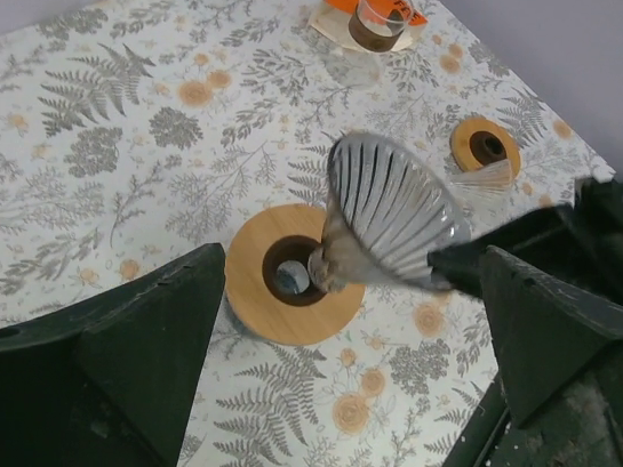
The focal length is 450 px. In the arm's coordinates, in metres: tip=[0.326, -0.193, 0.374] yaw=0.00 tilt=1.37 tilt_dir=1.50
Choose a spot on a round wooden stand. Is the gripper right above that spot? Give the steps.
Round wooden stand: pixel (262, 302)
Spot straight below the gripper: (228, 374)
Error right in the image ≈ 0.005 m
Error up in the image ≈ 0.039 m
Image right, in the arm's axes = (cos(yaw), sin(yaw)) = (cos(0.00), sin(0.00)) = (1.000, 0.000)
Image up, in the arm's axes = (-sin(yaw), cos(yaw)) = (0.000, 1.000)
Move = error right × image right + error up × image up = 0.005 × (1.000, 0.000) + 0.039 × (0.000, 1.000) = (0.005, 0.039) m
Goal = tip + move = (0.326, -0.193) + (0.005, 0.039) = (0.331, -0.154) m
Length of the move = √(0.005² + 0.039²) = 0.039 m
Lined up (within 0.02 m)? 0.039 ≥ 0.02, so no
